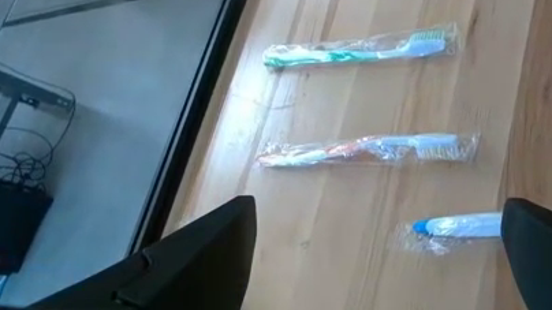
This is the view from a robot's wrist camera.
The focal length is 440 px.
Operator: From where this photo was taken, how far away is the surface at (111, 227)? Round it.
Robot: 2.20 metres
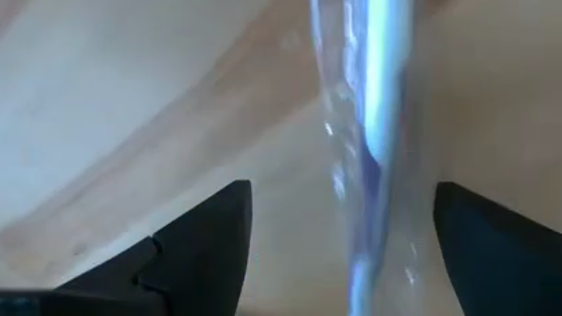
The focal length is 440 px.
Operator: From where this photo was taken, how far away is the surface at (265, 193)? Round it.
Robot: 0.11 metres
